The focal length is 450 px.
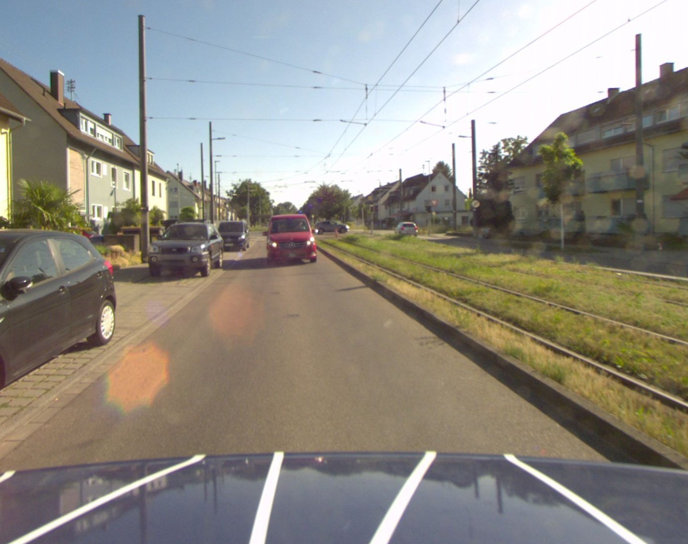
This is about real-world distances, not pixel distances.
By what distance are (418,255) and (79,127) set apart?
70.1ft

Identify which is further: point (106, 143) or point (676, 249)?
point (106, 143)

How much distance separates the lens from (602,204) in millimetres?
34833

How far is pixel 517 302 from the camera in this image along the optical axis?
9.80m

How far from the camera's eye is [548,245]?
3087 cm

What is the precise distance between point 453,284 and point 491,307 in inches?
128

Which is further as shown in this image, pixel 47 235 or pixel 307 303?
pixel 47 235

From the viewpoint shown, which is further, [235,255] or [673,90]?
[673,90]

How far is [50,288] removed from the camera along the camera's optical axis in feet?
17.0

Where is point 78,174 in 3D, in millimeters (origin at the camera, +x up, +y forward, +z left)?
(5668, 24092, 15765)

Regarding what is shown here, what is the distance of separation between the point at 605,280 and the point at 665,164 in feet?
70.1

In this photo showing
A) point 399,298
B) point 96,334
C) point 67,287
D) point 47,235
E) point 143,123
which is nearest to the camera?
point 67,287

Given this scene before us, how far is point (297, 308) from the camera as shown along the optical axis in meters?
8.94

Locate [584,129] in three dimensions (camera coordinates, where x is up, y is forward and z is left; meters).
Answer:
(10.80, 35.81, -17.61)

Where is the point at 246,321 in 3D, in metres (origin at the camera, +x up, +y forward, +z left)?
(-0.85, 7.76, 1.75)

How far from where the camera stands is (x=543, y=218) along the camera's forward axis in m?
39.6

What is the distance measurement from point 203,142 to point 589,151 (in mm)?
37211

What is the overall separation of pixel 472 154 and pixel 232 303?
3431cm

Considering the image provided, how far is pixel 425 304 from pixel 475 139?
33.7 meters

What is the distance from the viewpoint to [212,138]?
3495 centimetres

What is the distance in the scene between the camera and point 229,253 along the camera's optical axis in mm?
24882

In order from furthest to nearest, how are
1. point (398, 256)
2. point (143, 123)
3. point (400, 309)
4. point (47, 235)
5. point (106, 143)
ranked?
point (106, 143) → point (398, 256) → point (143, 123) → point (47, 235) → point (400, 309)

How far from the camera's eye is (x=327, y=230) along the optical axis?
5308 cm
